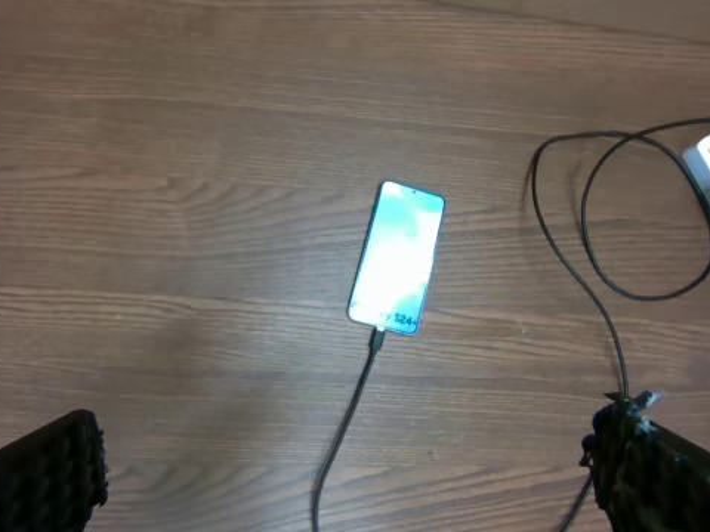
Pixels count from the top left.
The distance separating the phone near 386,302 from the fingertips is 41.3 cm.
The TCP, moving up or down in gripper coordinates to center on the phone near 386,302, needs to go 18.3 cm down.
